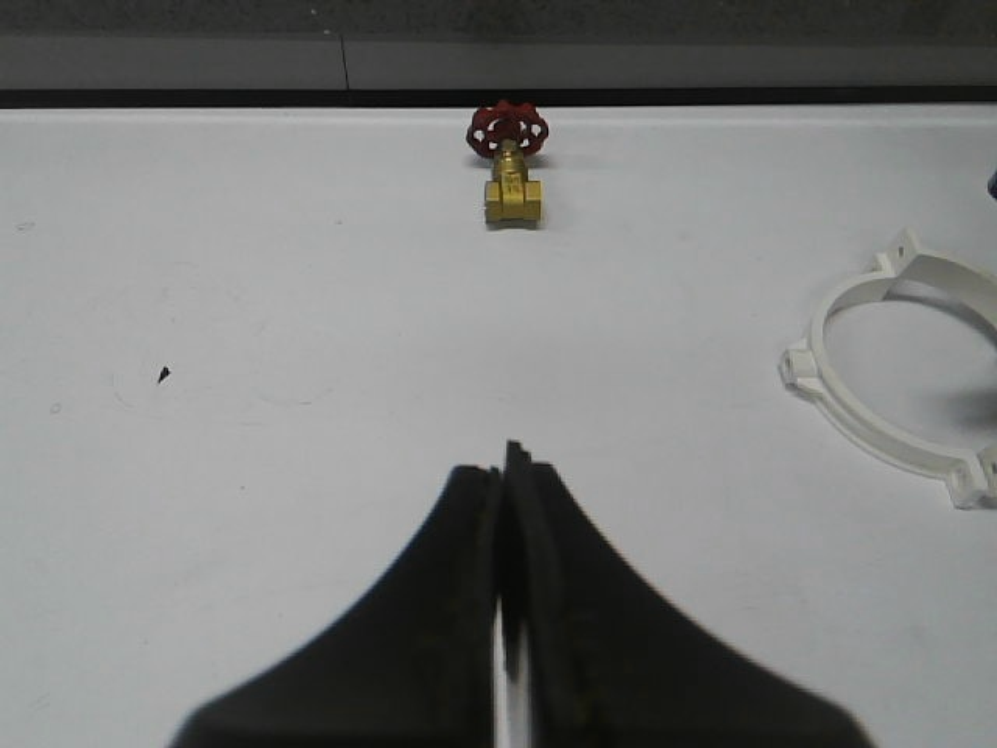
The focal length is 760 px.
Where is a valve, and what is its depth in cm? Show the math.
Location: (507, 131)
Opposite edges: (507, 102), (507, 218)
Size in pixels = 218 - 102 = 116 px
Actual size ~ 7.3 cm
Depth = focal length * actual size / size in pixels = 760 * 7.3 / 116 = 47.8 cm
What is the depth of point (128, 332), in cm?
41.0
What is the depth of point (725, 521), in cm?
34.9
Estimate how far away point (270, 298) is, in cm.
42.8
